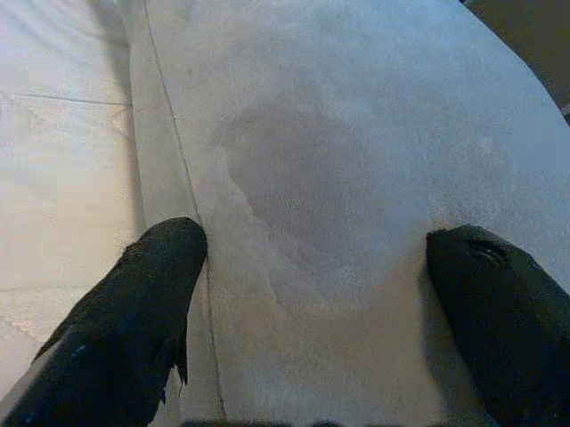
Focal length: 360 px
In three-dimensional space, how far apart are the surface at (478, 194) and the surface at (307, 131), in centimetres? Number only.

5.3

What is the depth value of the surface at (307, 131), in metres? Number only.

0.106

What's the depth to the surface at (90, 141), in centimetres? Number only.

20.6

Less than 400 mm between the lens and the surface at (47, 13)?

Yep.

